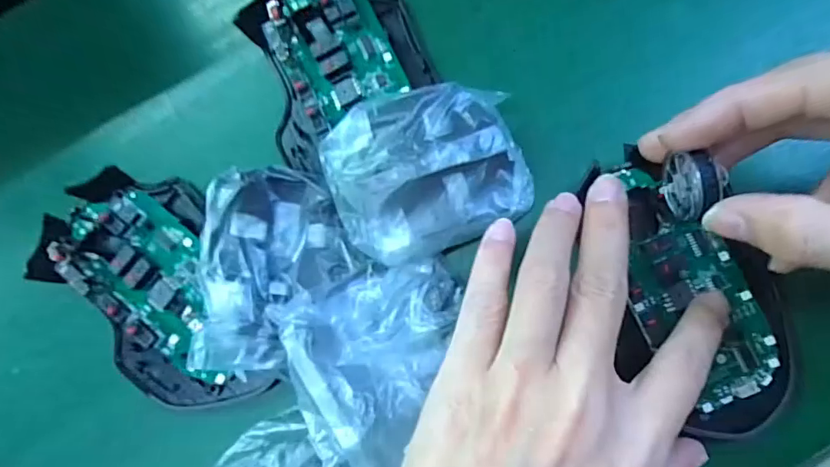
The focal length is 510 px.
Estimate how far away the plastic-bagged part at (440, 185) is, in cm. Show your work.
Opposite edges: (336, 209), (521, 148)
Physical span ≈ 7.7 cm
Apparent span = √((521 - 336)² + (209 - 148)²) = 195 px
Depth = focal length · physical span / apparent span = 510 · 7.7 / 195 = 20.1 cm
